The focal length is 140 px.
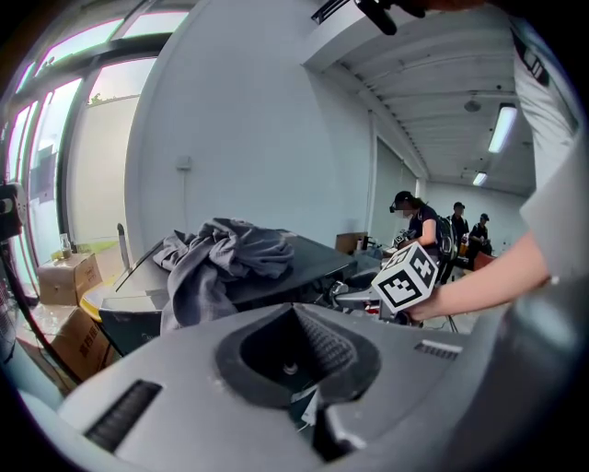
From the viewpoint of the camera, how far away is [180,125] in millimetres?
538

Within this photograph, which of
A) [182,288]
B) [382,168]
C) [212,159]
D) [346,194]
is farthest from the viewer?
[382,168]

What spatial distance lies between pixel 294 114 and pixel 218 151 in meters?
0.652

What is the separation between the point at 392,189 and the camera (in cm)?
215.7

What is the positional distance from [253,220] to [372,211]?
147.7 cm

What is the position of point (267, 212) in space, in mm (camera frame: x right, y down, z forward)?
(-175, -162, 956)

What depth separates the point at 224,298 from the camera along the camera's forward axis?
7.03 inches

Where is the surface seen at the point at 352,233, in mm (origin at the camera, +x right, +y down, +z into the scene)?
(685, -22, 1494)

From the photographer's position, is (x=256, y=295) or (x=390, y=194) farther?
(x=390, y=194)

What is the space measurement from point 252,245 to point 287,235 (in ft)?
1.154

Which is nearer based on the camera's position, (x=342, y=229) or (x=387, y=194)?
(x=342, y=229)

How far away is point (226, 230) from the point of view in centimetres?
25.7

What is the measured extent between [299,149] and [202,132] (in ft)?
2.239

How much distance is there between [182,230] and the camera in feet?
2.274

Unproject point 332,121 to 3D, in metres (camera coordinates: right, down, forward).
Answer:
(0.378, -1.073, 1.058)

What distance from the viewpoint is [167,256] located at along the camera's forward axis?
26.3 cm

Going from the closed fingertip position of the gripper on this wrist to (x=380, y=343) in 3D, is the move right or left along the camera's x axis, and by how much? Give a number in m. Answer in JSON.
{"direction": "right", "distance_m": 0.034}

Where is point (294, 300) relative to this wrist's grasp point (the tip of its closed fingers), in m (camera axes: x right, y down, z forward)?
(-0.005, 0.070, 0.142)

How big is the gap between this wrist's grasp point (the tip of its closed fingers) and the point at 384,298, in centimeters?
15.9

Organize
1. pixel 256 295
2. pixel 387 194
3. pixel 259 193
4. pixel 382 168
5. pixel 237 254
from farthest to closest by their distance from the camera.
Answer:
1. pixel 387 194
2. pixel 382 168
3. pixel 259 193
4. pixel 237 254
5. pixel 256 295

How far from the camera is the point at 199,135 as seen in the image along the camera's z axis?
2.013 feet

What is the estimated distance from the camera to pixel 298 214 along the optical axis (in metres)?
1.090

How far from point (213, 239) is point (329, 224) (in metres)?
1.147

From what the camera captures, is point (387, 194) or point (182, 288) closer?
point (182, 288)

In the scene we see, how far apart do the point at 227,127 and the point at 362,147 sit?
1.414 metres

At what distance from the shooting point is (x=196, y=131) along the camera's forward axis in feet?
1.963

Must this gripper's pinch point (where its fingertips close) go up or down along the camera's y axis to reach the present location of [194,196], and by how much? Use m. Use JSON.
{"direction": "up", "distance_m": 0.279}
